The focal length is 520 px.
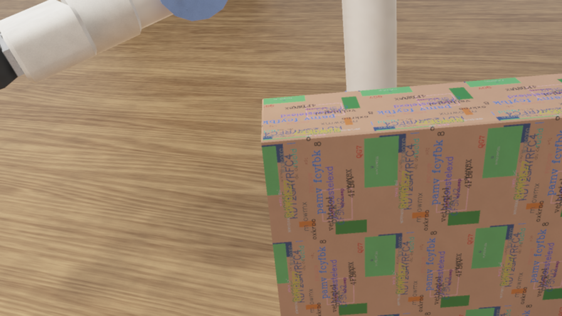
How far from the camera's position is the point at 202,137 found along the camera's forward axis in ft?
2.955

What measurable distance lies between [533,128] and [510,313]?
4.86 inches

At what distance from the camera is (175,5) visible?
1.693 ft

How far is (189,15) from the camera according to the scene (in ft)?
1.721

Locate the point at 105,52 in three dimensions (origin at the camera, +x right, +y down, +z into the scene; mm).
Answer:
(-472, -282, 1403)

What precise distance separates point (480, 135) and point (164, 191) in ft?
1.872

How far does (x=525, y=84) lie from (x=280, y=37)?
1.148m

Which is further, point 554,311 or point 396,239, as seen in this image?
point 554,311

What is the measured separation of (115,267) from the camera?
615mm

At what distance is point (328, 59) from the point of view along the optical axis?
120.7 centimetres

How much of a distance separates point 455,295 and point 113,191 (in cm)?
57.9

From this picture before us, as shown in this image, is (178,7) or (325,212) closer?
(325,212)

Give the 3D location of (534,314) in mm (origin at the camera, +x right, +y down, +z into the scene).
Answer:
(152, 94, 313)

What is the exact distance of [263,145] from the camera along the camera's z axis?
254 mm

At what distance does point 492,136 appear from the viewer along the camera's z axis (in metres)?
0.255

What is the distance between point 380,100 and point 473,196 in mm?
70

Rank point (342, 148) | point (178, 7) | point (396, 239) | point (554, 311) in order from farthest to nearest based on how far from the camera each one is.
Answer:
point (178, 7), point (554, 311), point (396, 239), point (342, 148)

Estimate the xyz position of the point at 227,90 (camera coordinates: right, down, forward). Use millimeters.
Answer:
(-111, -140, 1086)

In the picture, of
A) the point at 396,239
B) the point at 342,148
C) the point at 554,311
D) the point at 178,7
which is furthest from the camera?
the point at 178,7

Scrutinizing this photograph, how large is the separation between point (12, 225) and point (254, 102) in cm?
48.2

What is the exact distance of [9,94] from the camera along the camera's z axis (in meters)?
1.173

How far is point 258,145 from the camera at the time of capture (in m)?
0.859
